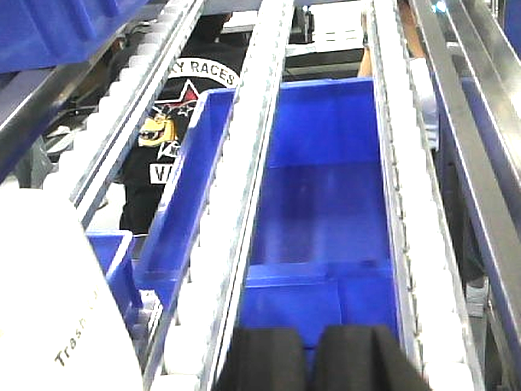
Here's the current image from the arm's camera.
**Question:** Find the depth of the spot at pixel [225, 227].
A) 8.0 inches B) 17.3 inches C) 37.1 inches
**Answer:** B) 17.3 inches

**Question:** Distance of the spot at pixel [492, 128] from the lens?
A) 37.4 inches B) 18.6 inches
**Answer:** B) 18.6 inches

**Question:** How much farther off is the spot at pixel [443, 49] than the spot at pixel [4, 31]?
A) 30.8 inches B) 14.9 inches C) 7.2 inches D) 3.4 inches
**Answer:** D) 3.4 inches

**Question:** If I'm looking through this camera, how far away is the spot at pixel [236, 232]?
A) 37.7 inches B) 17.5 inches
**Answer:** B) 17.5 inches

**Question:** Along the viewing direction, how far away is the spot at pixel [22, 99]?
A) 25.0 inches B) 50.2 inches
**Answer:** A) 25.0 inches

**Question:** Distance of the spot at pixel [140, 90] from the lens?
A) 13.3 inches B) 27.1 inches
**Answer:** B) 27.1 inches

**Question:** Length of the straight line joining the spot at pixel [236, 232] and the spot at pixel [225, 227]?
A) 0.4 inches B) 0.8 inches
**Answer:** A) 0.4 inches

